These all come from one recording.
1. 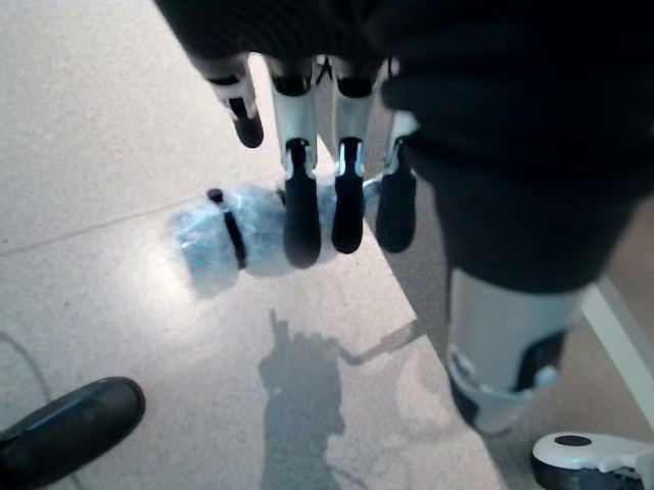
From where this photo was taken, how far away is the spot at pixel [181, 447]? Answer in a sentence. The spot at pixel [181, 447] appears at a camera distance of 34.6cm.
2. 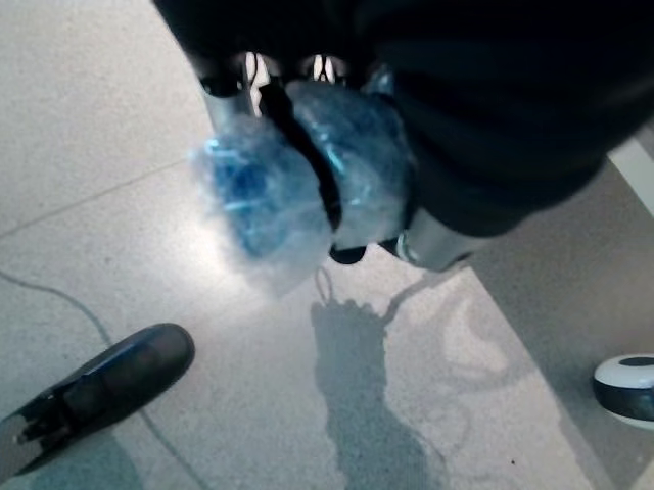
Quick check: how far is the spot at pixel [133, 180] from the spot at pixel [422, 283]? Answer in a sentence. The vector from the spot at pixel [133, 180] to the spot at pixel [422, 283] has a length of 38.4cm.
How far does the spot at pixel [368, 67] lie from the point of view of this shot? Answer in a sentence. The spot at pixel [368, 67] lies at roughly 12.7cm from the camera.
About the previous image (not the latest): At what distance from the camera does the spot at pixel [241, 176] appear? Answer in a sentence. The camera is separated from the spot at pixel [241, 176] by 46.1cm.
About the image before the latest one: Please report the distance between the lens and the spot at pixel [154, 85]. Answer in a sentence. Seen from the camera, the spot at pixel [154, 85] lies at a depth of 46.7cm.
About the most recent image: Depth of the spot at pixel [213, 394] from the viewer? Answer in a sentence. In camera coordinates, the spot at pixel [213, 394] has a depth of 35.3cm.
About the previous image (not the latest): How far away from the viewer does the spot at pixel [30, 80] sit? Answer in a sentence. Judging by eye, the spot at pixel [30, 80] is 42.0cm from the camera.
